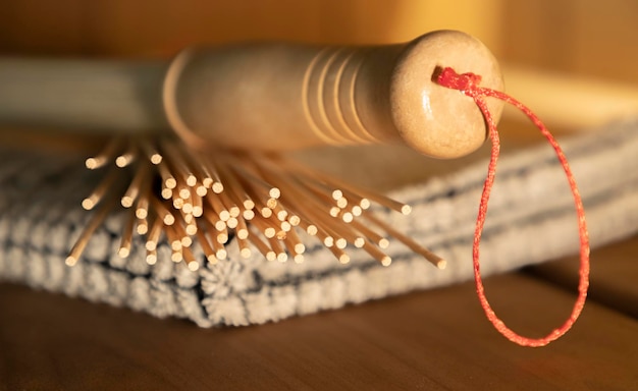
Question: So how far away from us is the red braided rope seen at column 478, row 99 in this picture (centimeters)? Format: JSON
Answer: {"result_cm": 32.4}

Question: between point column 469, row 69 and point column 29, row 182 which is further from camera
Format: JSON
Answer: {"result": "point column 29, row 182"}

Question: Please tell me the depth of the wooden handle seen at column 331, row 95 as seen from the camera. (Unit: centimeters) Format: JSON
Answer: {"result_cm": 34.6}

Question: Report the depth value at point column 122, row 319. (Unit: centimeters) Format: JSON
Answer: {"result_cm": 35.9}

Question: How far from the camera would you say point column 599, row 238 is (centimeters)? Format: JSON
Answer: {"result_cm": 41.7}

